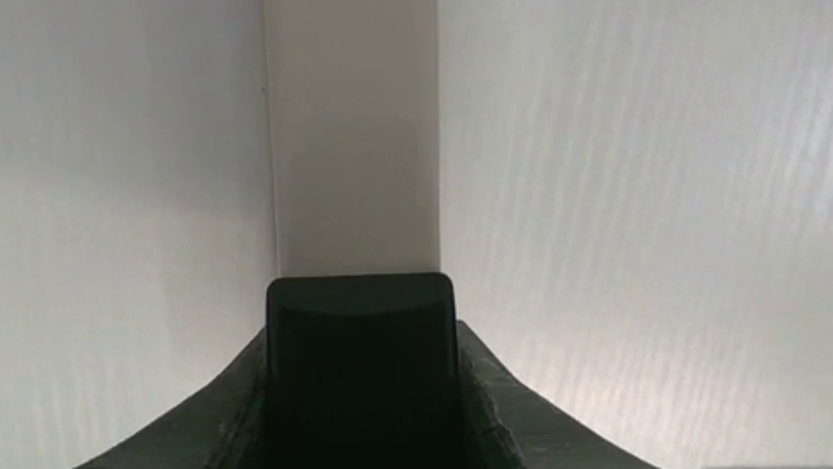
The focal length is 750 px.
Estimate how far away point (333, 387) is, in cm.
10.0
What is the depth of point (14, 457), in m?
0.19
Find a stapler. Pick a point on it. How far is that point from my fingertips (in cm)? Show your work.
Where the fingertips would meet: pixel (368, 338), depth ≈ 14.9 cm
Stapler: pixel (352, 140), depth ≈ 10.7 cm
Ahead = object depth − fingertip depth = 10.7 − 14.9 = -4.2 cm
Right of the fingertips ≈ -0.2 cm
Down from the fingertips ≈ -3.3 cm
Distance = √(ahead² + right² + down²) = √((-4.2)² + (-0.2)² + (-3.3)²) = 5.3 cm
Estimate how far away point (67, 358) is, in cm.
17.9
